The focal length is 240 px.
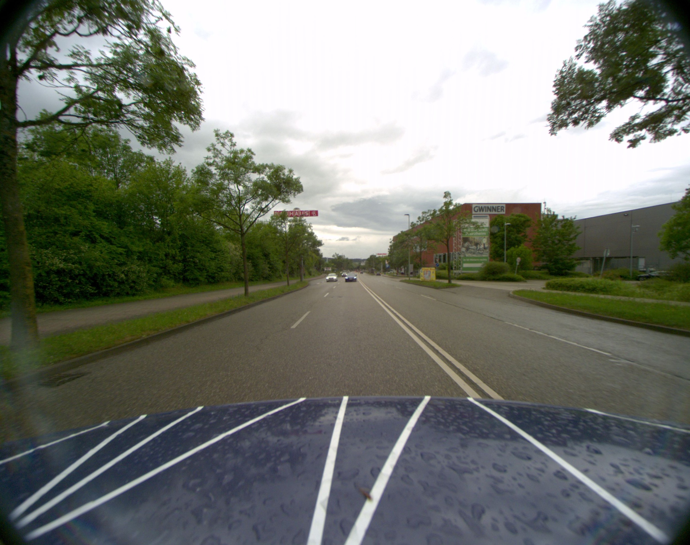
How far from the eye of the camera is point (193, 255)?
20.6 m

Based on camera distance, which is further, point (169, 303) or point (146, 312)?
point (169, 303)

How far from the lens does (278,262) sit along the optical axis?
38.0 meters

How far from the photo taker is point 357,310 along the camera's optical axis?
34.3ft

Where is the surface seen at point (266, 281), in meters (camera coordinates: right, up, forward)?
(-11.51, -0.86, 34.92)

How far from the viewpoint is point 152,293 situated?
51.9 feet

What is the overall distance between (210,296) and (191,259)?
5.89 meters

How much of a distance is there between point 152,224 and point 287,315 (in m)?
13.0

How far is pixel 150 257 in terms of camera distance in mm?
15620

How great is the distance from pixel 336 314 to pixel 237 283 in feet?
72.9

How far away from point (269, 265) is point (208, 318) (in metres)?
27.8

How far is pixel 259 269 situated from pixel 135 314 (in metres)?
23.3

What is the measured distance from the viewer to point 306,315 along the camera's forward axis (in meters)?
9.57

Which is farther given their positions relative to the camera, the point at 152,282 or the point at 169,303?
the point at 152,282

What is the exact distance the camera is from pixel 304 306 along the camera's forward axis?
1243 cm

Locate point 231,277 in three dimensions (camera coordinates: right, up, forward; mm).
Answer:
(-12773, -231, 26973)

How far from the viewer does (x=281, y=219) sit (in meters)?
22.6

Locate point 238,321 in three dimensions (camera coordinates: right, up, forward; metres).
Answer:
(-3.96, -1.71, 8.93)

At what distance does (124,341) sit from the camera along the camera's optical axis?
5809 mm

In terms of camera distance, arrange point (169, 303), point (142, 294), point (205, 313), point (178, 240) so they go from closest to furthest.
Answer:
point (205, 313), point (169, 303), point (142, 294), point (178, 240)

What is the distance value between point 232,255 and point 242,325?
20.5 metres

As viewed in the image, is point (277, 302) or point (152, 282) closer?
point (277, 302)

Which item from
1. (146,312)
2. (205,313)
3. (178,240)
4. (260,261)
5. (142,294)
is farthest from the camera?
(260,261)
